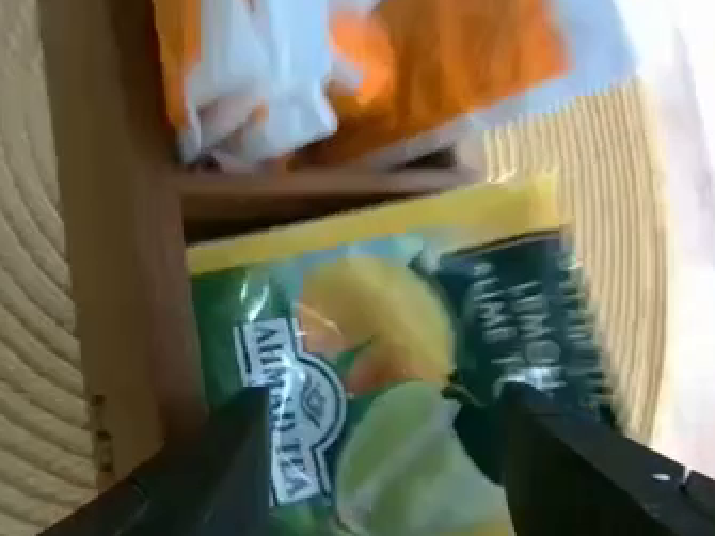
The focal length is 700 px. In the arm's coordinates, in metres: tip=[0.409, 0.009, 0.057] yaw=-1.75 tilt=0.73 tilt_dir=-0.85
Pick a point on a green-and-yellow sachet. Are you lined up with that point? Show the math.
Green-and-yellow sachet: at (391, 421)
Where the gripper would land if lowered vertically: (376, 428)
Error right in the image: about 0.003 m
Error up in the image: about 0.002 m
Image right, in the arm's axes = (cos(yaw), sin(yaw)) = (cos(-1.75), sin(-1.75)) = (-0.178, -0.984)
Image up, in the arm's axes = (-sin(yaw), cos(yaw)) = (0.984, -0.178)
Move = error right * image right + error up * image up = 0.003 * (-0.178, -0.984) + 0.002 * (0.984, -0.178) = (0.001, -0.003) m
New position = tip + move = (0.409, 0.009) + (0.001, -0.003) = (0.410, 0.006) m
Distance to move = sqrt(0.001^2 + (-0.003)^2) = 0.003 m
Lined up (within 0.02 m)? 0.003 < 0.02, so yes
